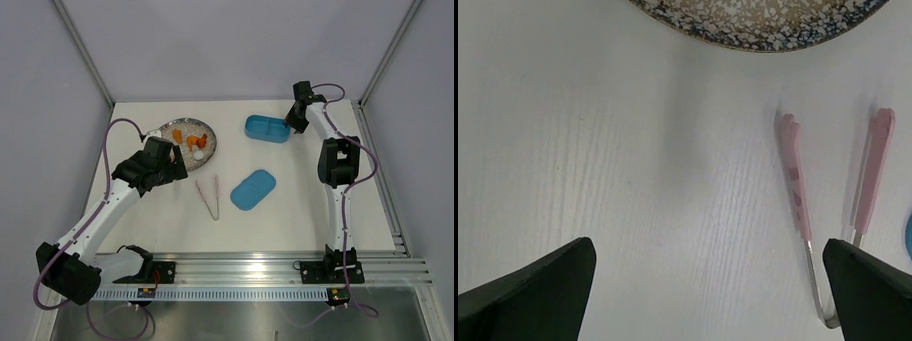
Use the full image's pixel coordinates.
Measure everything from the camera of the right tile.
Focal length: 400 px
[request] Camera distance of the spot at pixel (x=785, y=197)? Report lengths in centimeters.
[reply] approximately 31.1 centimeters
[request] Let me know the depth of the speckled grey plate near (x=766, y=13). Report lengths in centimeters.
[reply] approximately 28.7 centimeters
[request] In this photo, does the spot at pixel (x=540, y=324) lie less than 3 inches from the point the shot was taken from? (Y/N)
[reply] N
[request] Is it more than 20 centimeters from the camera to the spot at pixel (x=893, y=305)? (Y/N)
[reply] N
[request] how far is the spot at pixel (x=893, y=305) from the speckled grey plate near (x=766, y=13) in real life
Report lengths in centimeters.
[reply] approximately 24.4 centimeters
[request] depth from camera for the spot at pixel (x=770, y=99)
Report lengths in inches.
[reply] approximately 11.9 inches
